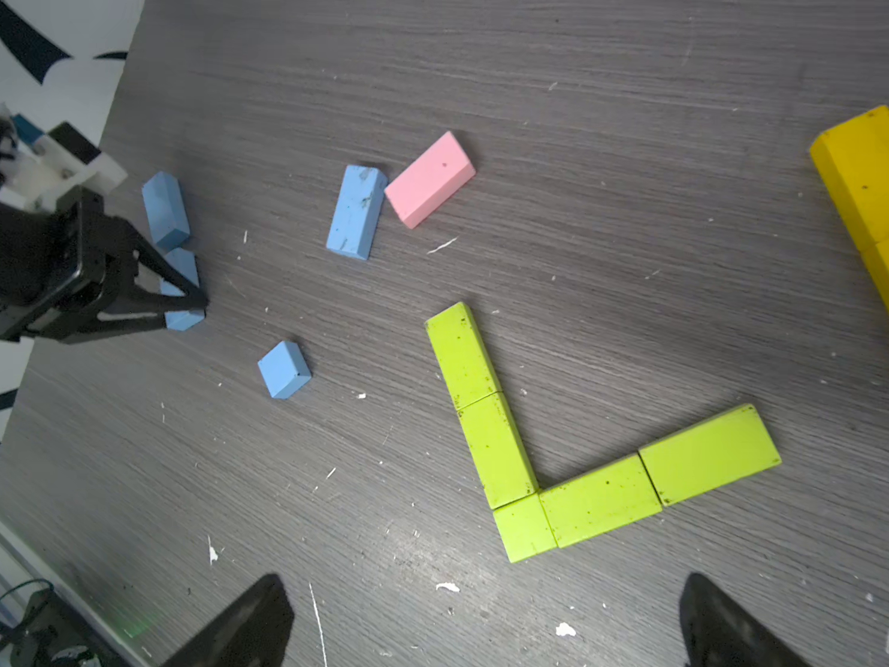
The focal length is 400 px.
Question: Alignment to the light blue block at (360,196), two components please: lateral and vertical.
Answer: left: 9.9cm, up: 5.8cm

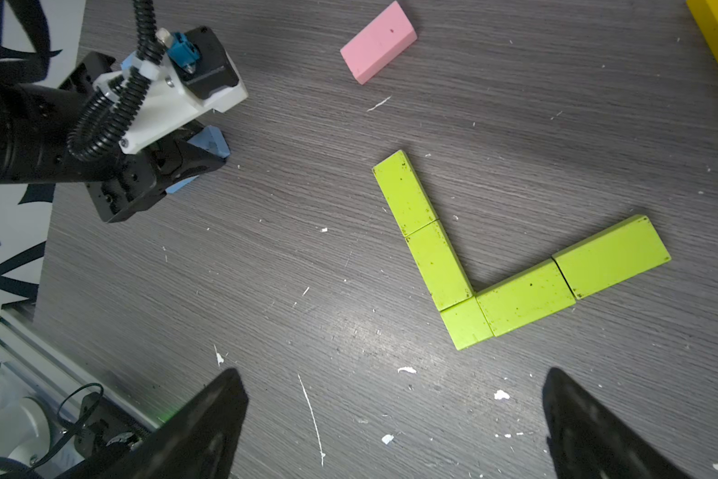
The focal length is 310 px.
Question: Alignment to the pink block, two components please: lateral and vertical.
Answer: left: 1.3cm, up: 9.2cm

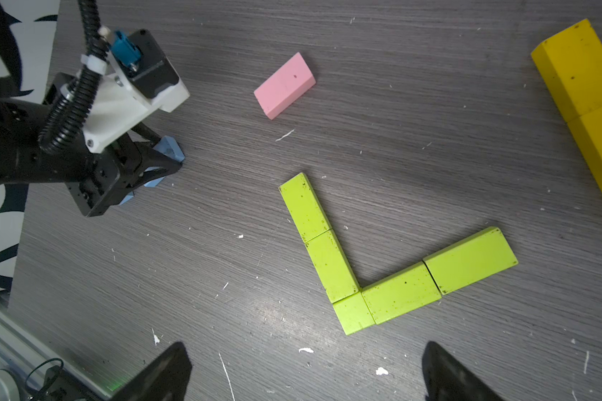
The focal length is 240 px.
Question: Alignment to the pink block, two components please: lateral and vertical.
Answer: left: 2.2cm, up: 9.3cm

